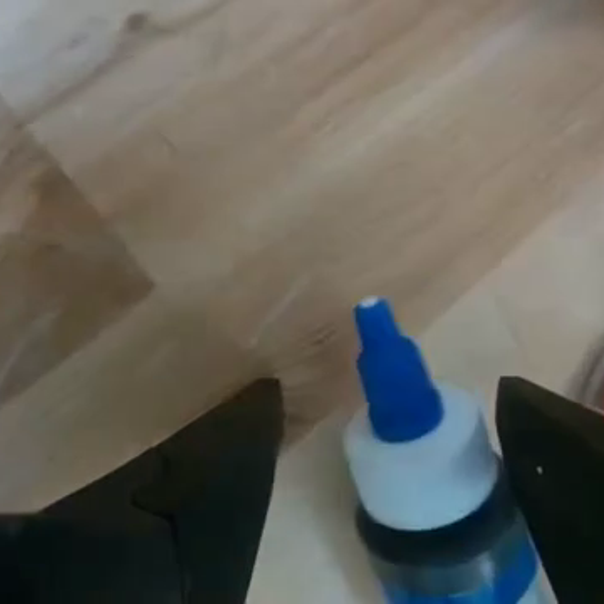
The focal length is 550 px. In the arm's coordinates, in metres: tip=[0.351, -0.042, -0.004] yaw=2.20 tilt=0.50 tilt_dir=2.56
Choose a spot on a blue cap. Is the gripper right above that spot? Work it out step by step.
Blue cap: at (405, 411)
Where the gripper would land: (394, 401)
Offset right in the picture: about -0.005 m (measured parallel to the ground, though from here the point appears right of the landing spot)
Offset up in the picture: about 0.002 m
Picture right, in the arm's axes = (cos(yaw), sin(yaw)) = (cos(2.20), sin(2.20)) = (-0.589, 0.808)
Picture up, in the arm's axes = (-sin(yaw), cos(yaw)) = (-0.808, -0.589)
Move = offset right * picture right + offset up * picture up = -0.005 * (-0.589, 0.808) + 0.002 * (-0.808, -0.589) = (0.001, -0.005) m
Goal = tip + move = (0.351, -0.042) + (0.001, -0.005) = (0.352, -0.047) m
Length of the move = sqrt(0.001^2 + (-0.005)^2) = 0.005 m
Lined up (within 0.02 m)? 0.005 < 0.02, so yes
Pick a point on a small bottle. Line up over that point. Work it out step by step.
Small bottle: at (438, 520)
Where the gripper would land: (394, 401)
Offset right in the picture: about -0.001 m
Offset up in the picture: about -0.017 m
Picture right, in the arm's axes = (cos(yaw), sin(yaw)) = (cos(2.20), sin(2.20)) = (-0.589, 0.808)
Picture up, in the arm's axes = (-sin(yaw), cos(yaw)) = (-0.808, -0.589)
Move = offset right * picture right + offset up * picture up = -0.001 * (-0.589, 0.808) + (-0.017) * (-0.808, -0.589) = (0.014, 0.009) m
Goal = tip + move = (0.351, -0.042) + (0.014, 0.009) = (0.365, -0.033) m
Length of the move = sqrt(0.014^2 + 0.009^2) = 0.017 m
Lined up already (within 0.02 m)? 0.017 < 0.02, so yes
